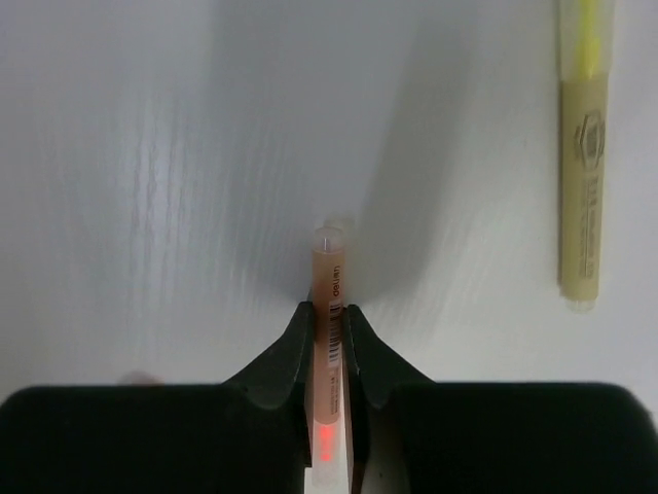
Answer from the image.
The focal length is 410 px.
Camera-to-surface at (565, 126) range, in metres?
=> About 0.121 m.
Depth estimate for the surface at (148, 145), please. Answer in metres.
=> About 0.125 m.
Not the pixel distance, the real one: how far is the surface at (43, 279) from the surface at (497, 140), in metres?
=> About 0.164 m.
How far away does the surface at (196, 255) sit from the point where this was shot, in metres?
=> About 0.142 m.
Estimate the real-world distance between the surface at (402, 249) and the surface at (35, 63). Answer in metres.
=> About 0.125 m.
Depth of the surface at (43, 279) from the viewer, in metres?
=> About 0.145 m.
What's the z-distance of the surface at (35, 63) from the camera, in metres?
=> About 0.115 m.
